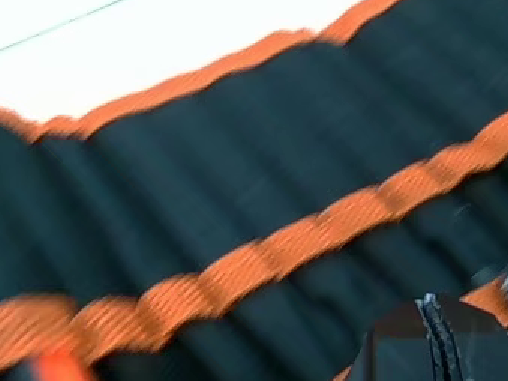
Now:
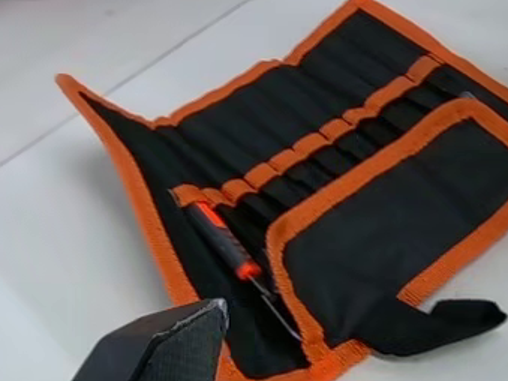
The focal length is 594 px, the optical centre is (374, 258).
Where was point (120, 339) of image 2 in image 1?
on the gripper
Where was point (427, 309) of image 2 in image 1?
out of view
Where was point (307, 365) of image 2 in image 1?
out of view
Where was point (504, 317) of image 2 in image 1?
out of view
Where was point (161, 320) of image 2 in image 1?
on the gripper
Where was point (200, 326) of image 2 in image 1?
on the gripper
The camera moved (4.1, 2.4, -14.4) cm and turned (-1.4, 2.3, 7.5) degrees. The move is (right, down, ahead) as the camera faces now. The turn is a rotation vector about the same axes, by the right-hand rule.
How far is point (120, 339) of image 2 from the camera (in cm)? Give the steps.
Same point in image 1: it moves with the camera, so can't triangulate
Estimated depth ≈ 7.6 cm
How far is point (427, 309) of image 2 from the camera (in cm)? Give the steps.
Same point in image 1: out of view, so can't triangulate
Estimated depth ≈ 22.7 cm
